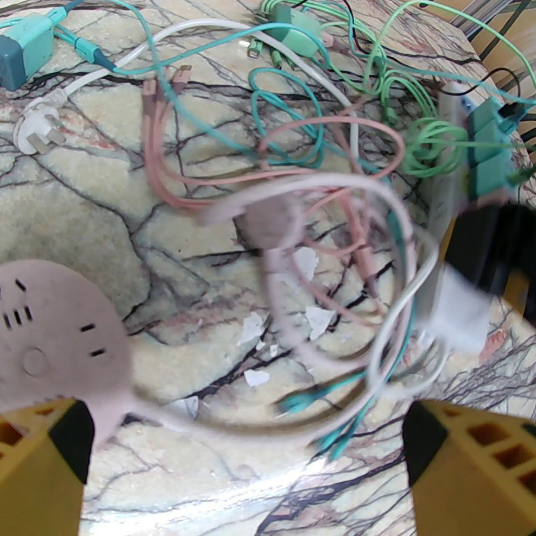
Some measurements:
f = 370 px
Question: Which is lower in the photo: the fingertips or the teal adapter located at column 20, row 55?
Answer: the fingertips

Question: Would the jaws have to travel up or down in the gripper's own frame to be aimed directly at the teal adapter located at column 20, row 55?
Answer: up

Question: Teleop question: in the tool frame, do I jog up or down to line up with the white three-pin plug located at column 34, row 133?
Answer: up

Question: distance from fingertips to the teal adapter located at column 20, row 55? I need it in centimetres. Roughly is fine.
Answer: 23 centimetres

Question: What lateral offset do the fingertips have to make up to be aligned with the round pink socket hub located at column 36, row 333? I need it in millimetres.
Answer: left by 88 millimetres

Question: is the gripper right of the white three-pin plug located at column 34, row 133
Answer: yes

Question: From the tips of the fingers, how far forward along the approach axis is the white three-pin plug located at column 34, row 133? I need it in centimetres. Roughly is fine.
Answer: 14 centimetres

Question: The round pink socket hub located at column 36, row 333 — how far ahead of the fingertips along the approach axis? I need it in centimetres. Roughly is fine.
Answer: 5 centimetres

